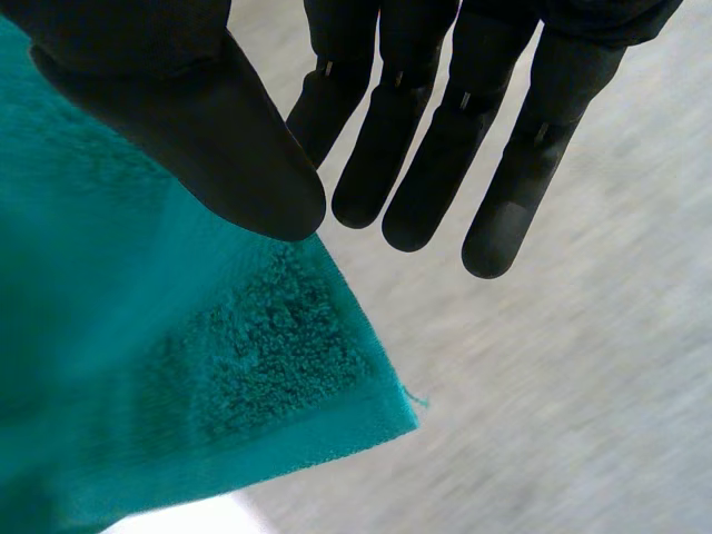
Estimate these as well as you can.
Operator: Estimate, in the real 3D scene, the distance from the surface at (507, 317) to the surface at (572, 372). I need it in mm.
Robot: 103 millimeters
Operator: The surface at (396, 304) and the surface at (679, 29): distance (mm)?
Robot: 478 millimeters
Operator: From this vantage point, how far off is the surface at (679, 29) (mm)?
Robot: 527 millimeters
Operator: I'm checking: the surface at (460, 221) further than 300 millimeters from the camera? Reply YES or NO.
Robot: YES
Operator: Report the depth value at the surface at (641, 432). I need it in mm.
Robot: 527 millimeters
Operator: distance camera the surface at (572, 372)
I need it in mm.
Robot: 532 millimeters
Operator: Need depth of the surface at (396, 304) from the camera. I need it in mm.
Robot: 540 millimeters
